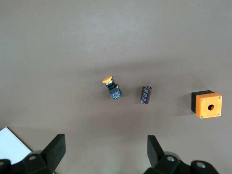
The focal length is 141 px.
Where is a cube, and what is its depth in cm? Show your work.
Position in the image: (207, 104)
Edge pixels: (206, 90), (206, 118)
Span in pixels = 118 - 90 = 28 px
Physical span: about 9.9 cm
Depth = focal length * physical span / span in pixels = 141 * 9.9 / 28 = 49.9 cm
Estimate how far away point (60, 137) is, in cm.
14.2
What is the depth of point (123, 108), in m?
0.546
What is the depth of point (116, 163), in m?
0.625
